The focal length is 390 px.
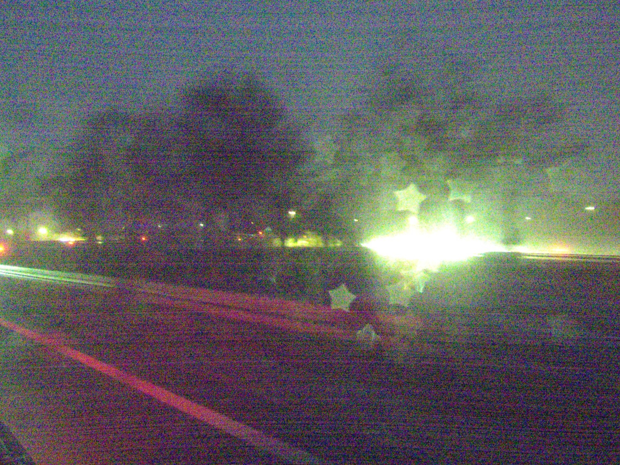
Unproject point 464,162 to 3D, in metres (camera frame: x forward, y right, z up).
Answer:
(25.15, 9.86, 4.37)

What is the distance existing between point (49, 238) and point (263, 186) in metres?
77.6

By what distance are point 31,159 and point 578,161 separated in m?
39.1

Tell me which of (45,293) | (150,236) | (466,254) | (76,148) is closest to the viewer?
(45,293)

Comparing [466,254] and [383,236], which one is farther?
[466,254]

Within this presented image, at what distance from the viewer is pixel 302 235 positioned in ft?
184

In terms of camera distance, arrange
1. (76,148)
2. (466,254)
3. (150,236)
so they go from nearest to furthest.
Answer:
(76,148) < (466,254) < (150,236)

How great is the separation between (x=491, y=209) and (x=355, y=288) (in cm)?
2973

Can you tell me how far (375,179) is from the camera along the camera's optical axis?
110ft

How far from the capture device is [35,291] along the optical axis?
1057 centimetres

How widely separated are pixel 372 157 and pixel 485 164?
10962 millimetres

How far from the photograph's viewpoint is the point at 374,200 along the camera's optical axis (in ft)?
108

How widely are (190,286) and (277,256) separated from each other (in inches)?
844

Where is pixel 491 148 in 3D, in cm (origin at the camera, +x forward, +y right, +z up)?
(2389, 1102, 499)

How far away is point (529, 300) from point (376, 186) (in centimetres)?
2375

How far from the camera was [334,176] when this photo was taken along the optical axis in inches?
1185

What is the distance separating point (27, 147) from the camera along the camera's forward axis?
26410 millimetres

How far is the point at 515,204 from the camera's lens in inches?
1228

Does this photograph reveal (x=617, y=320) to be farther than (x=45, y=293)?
No

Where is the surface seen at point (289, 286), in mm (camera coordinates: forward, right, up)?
(11960, -644, -1632)

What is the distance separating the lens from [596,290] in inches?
421

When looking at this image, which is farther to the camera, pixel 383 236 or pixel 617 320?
pixel 383 236

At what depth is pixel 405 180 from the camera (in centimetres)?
3121
